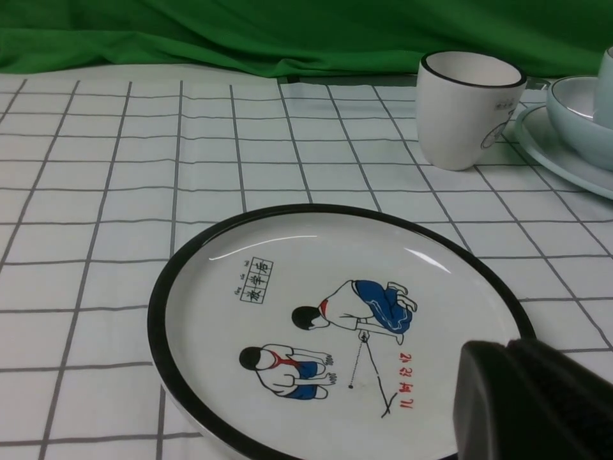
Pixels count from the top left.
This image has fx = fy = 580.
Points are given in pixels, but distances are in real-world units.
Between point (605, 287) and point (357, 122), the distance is 251 mm.
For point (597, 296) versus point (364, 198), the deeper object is point (364, 198).
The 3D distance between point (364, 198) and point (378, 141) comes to 95 mm.
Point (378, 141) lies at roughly 501 mm from the camera.
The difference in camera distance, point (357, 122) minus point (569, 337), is 203 mm.
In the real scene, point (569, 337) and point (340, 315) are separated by 128 mm, point to point.
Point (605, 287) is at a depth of 366 mm.
